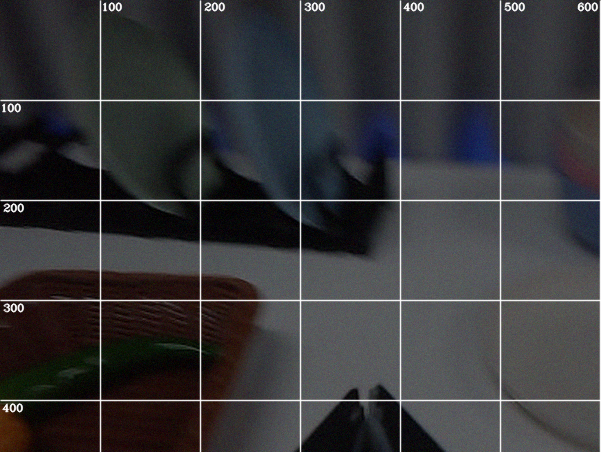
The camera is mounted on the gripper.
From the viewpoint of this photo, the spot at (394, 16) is 756 millimetres away.
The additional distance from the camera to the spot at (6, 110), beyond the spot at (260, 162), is 379 millimetres.
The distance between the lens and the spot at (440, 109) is 789 millimetres.
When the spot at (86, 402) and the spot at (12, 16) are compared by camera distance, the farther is the spot at (12, 16).
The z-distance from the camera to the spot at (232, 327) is 436 millimetres.
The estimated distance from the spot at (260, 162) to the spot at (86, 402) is 231 millimetres.
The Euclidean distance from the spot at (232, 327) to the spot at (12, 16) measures 622 millimetres.
